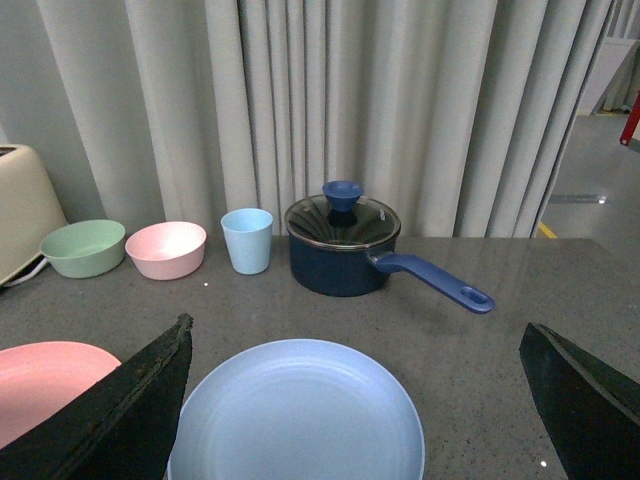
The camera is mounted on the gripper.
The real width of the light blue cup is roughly 6.5cm.
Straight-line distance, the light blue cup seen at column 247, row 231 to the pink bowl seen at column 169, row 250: 18.0cm.
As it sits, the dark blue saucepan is 13.3cm tall.
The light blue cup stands 8.2cm high.
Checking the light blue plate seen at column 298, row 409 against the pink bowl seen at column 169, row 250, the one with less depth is the light blue plate.
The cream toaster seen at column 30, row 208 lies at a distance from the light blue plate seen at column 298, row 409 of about 52.6cm.
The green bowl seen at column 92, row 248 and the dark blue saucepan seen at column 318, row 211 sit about 39.0cm from each other.
